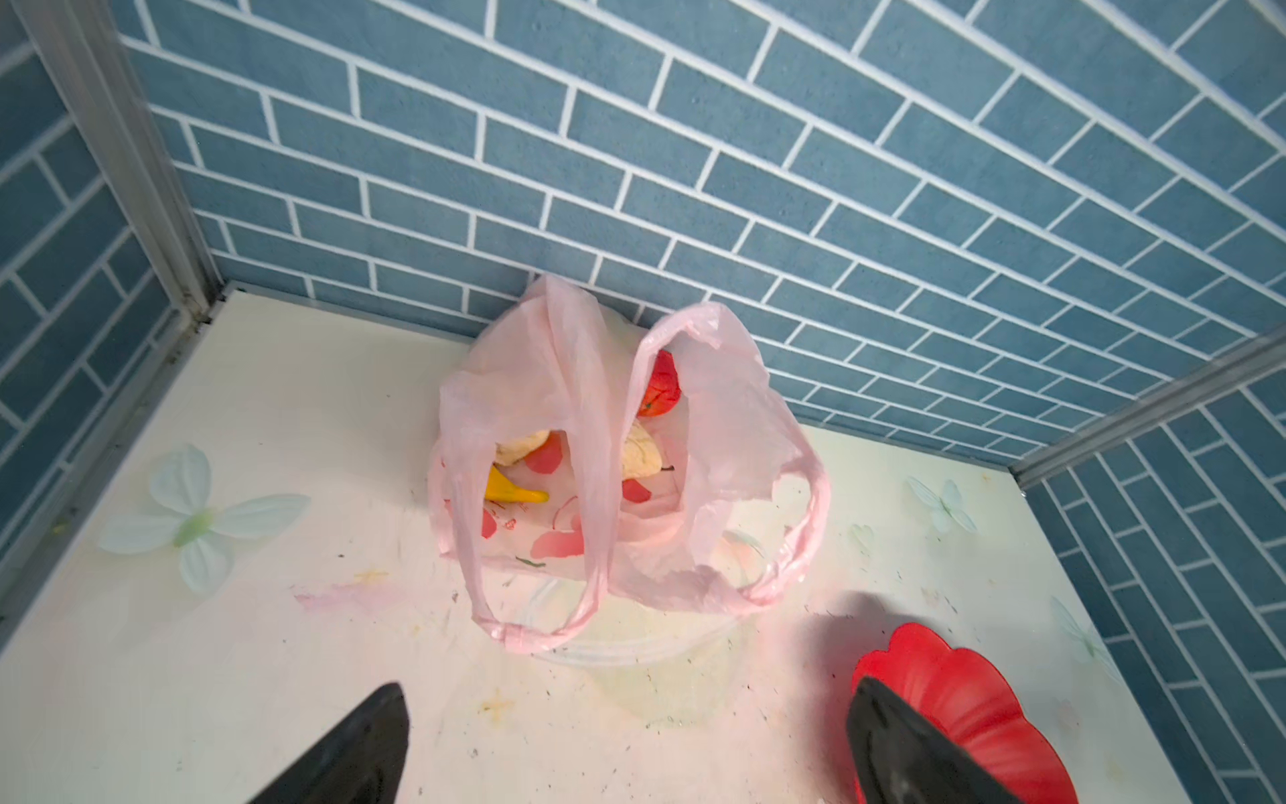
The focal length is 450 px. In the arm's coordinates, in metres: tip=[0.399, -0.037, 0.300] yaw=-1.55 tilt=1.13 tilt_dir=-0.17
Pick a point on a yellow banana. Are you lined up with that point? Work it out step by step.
Yellow banana: pixel (513, 490)
Where the gripper would land if lowered straight down: (467, 765)
Offset right in the picture ≈ 0.003 m
Offset up in the picture ≈ 0.196 m
Picture right, in the arm's axes = (cos(yaw), sin(yaw)) = (cos(-1.55), sin(-1.55)) = (0.021, -1.000)
Picture up, in the arm's axes = (-sin(yaw), cos(yaw)) = (1.000, 0.021)
Move = offset right * picture right + offset up * picture up = 0.003 * (0.021, -1.000) + 0.196 * (1.000, 0.021) = (0.196, 0.001) m
Target = tip + move = (0.399, -0.037) + (0.196, 0.001) = (0.595, -0.036) m
Distance to move = sqrt(0.196^2 + 0.001^2) = 0.196 m
Lined up (within 0.02 m)? 0.196 >= 0.02, so no
